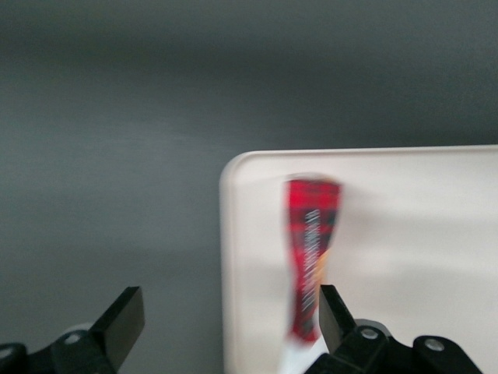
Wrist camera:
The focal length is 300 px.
Vertical misalignment, gripper frame, to the tray at x=420, y=202: how much and which way? Answer: 1.5 cm up relative to the gripper axis.
L/R offset to the tray at x=420, y=202 from the tips? Answer: Just about 19.0 cm to the right.
Given the gripper's current pointing direction, how far ahead of the fingertips is the blurred box at x=311, y=258? Answer: It's 11.1 cm.
Where is the blurred box at x=311, y=258 left-right relative to the gripper fingers, and how far? Answer: 6.9 cm to the right, more or less.
From the fingertips, how far forward (along the gripper axis) is the tray at x=420, y=202? Answer: Around 15.3 cm to go.
